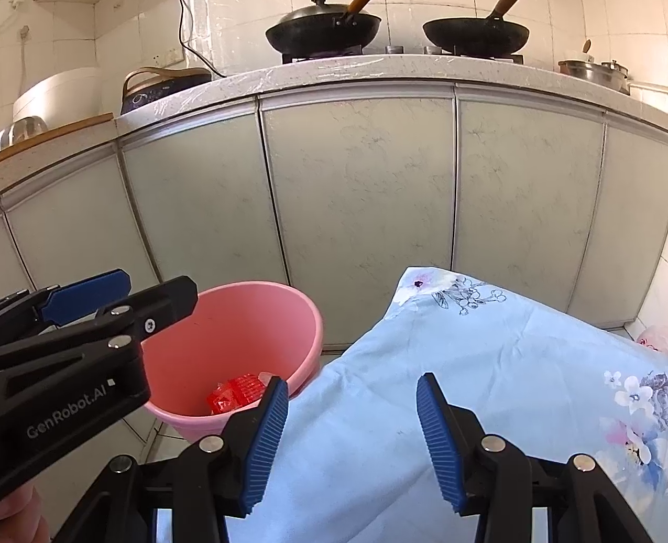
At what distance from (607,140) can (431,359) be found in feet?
2.385

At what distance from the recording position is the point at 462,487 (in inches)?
2.34

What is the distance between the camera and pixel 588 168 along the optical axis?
56.2 centimetres

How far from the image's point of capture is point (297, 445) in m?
0.220

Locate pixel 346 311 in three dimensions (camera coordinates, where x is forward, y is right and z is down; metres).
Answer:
(0.826, 0.032, 0.103)

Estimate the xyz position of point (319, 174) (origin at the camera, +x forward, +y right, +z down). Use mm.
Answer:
(651, -31, -202)

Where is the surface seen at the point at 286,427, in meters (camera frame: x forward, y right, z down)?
(0.232, -0.039, 0.122)

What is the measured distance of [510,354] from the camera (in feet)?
0.881

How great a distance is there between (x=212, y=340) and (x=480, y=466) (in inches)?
16.43

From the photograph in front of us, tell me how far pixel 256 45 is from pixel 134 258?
2.820 feet

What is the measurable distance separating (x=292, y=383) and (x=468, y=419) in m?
0.199

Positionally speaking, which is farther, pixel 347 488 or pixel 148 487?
pixel 347 488

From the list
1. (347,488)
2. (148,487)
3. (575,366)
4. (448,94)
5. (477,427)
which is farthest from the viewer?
(448,94)

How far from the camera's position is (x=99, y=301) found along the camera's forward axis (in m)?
0.143

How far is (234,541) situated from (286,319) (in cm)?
28.3

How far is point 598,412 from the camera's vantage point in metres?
0.192

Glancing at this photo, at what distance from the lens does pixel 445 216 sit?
2.213 feet

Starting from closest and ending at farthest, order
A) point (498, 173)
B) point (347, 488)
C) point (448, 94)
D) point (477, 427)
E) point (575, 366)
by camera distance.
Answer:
point (477, 427)
point (347, 488)
point (575, 366)
point (448, 94)
point (498, 173)

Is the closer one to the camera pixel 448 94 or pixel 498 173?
pixel 448 94

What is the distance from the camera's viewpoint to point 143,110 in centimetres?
56.8

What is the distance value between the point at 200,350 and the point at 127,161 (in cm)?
55.3

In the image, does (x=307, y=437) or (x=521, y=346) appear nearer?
(x=307, y=437)

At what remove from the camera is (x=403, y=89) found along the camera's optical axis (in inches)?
21.54
